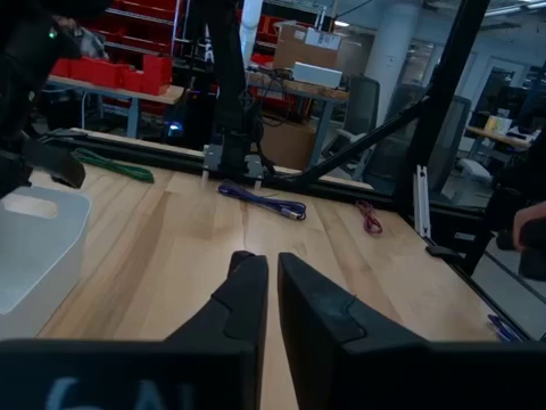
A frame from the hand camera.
(1) Could you check if pixel (300, 132) is closer to the camera than 1 m? Answer yes or no.
Solution: No.
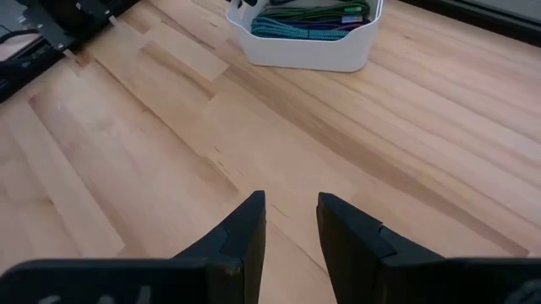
(2) Could you check if pixel (368, 18) is closer to the camera than 0.2 m? Answer yes or no.
Solution: No.
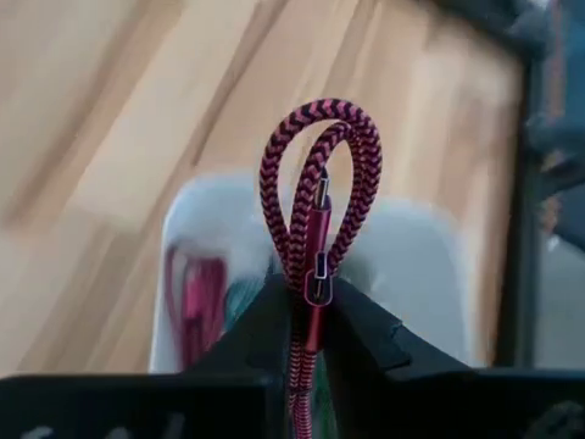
(3) Could you check if pixel (350, 45) is closer to the camera than 0.7 m? Answer yes or no.
Solution: Yes.
